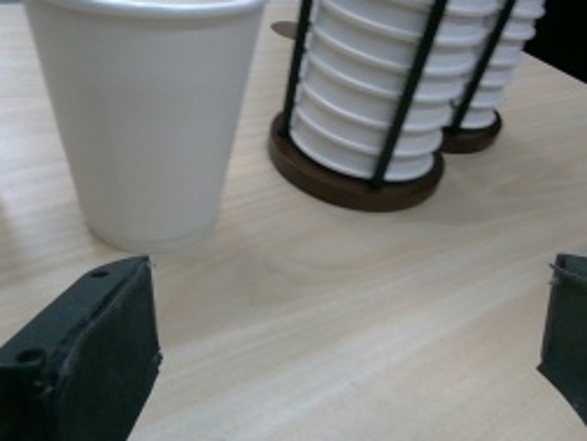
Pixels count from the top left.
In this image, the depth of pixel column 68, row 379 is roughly 7cm.
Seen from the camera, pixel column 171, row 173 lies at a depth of 19cm.
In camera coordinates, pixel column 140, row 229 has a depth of 21cm.
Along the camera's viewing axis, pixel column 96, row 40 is 15cm out.
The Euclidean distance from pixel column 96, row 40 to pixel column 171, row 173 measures 6cm.
